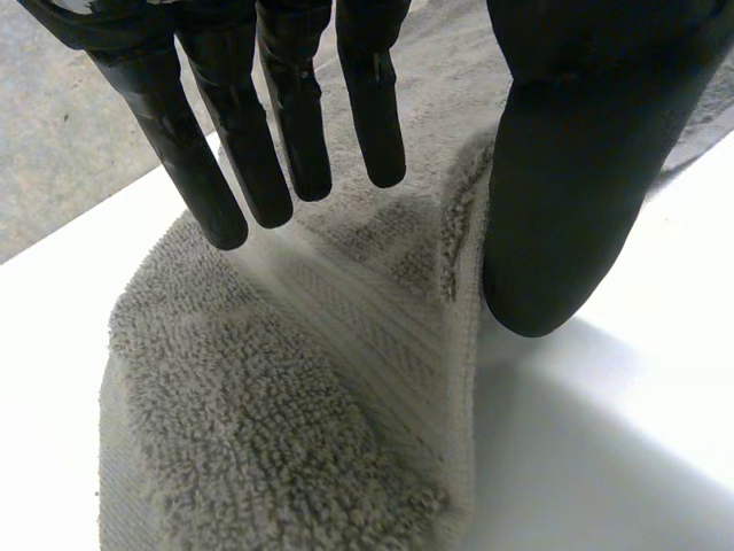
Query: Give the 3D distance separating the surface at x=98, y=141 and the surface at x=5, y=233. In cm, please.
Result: approx. 15.5 centimeters
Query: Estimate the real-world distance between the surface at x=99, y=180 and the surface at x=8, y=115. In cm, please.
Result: approx. 10.8 centimeters
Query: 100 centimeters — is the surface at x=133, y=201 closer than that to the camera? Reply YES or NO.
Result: YES
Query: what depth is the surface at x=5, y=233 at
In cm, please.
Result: approx. 53.5 centimeters
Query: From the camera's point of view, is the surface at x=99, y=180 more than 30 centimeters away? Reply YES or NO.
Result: YES
